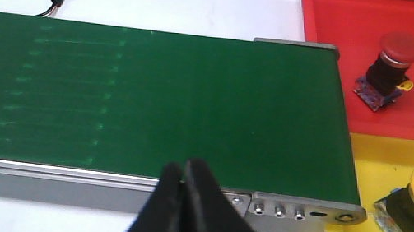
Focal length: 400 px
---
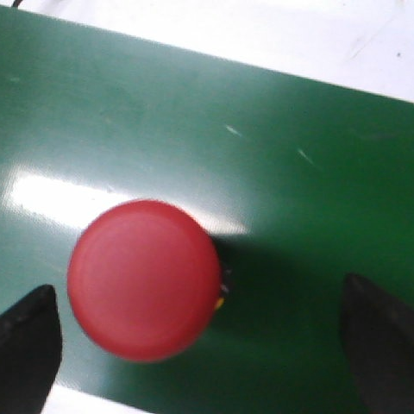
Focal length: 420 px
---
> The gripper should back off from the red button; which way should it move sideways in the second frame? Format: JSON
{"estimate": "right"}
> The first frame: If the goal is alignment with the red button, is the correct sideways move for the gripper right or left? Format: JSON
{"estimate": "right"}
